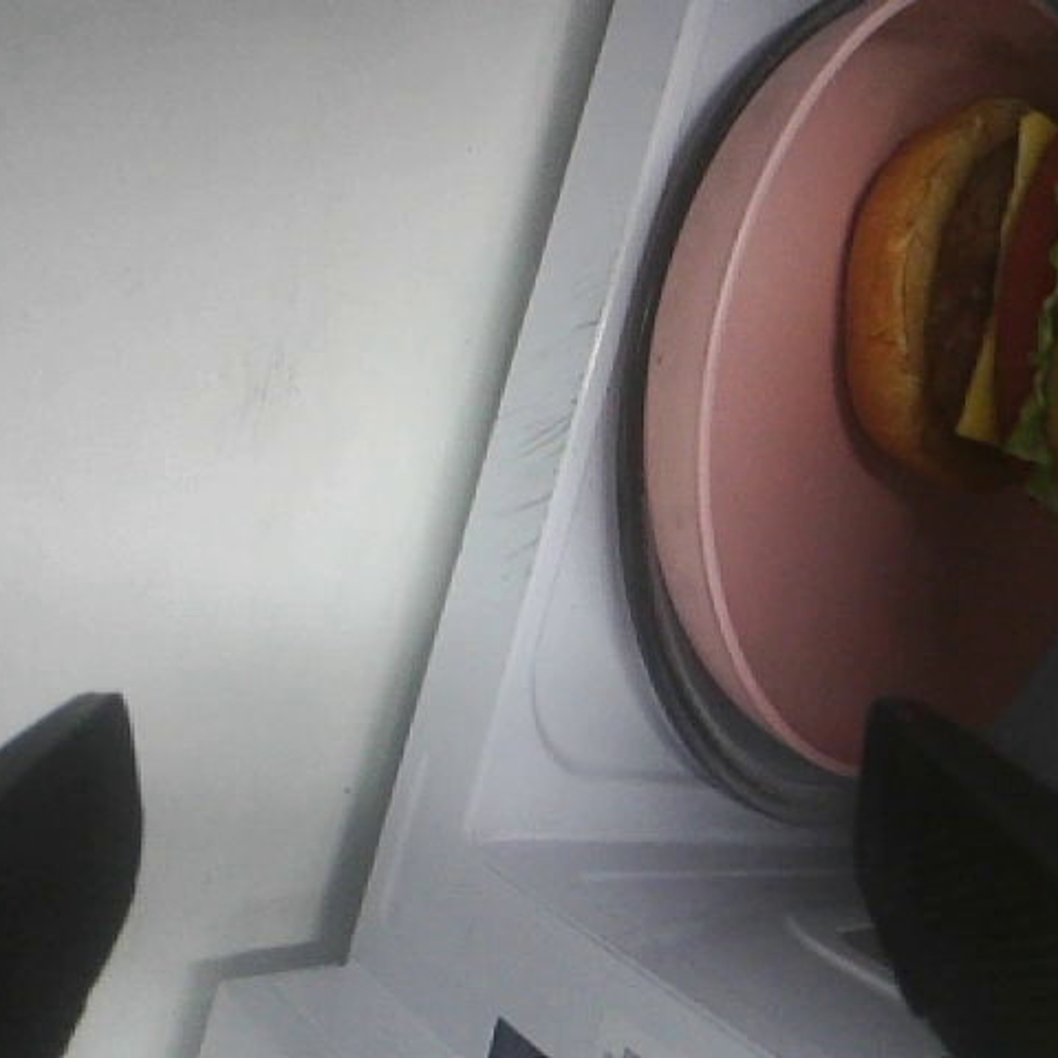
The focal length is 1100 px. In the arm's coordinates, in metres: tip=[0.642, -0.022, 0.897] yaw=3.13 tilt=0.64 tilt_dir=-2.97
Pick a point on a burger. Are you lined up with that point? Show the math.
Burger: pixel (1030, 309)
Going straight down, the gripper lands at: (82, 491)
Gap right in the picture ≈ 0.185 m
Gap up in the picture ≈ 0.037 m
Picture right, in the arm's axes = (cos(yaw), sin(yaw)) = (cos(3.13), sin(3.13)) = (-1.000, 0.012)
Picture up, in the arm's axes = (-sin(yaw), cos(yaw)) = (-0.012, -1.000)
Move = gap right × picture right + gap up × picture up = 0.185 × (-1.000, 0.012) + 0.037 × (-0.012, -1.000) = (-0.185, -0.035) m
Goal = tip + move = (0.642, -0.022) + (-0.185, -0.035) = (0.457, -0.057) m
Length of the move = √((-0.185)² + (-0.035)²) = 0.188 m
Lined up (within 0.02 m)? 0.188 ≥ 0.02, so no
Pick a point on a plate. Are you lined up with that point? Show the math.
Plate: pixel (787, 508)
Going straight down, the gripper lands at: (82, 491)
Gap right in the picture ≈ 0.170 m
Gap up in the picture ≈ -0.019 m
Picture right, in the arm's axes = (cos(yaw), sin(yaw)) = (cos(3.13), sin(3.13)) = (-1.000, 0.012)
Picture up, in the arm's axes = (-sin(yaw), cos(yaw)) = (-0.012, -1.000)
Move = gap right × picture right + gap up × picture up = 0.170 × (-1.000, 0.012) + (-0.019) × (-0.012, -1.000) = (-0.170, 0.021) m
Goal = tip + move = (0.642, -0.022) + (-0.170, 0.021) = (0.472, -0.001) m
Length of the move = √((-0.170)² + 0.021²) = 0.171 m
Lined up (within 0.02 m)? 0.171 ≥ 0.02, so no
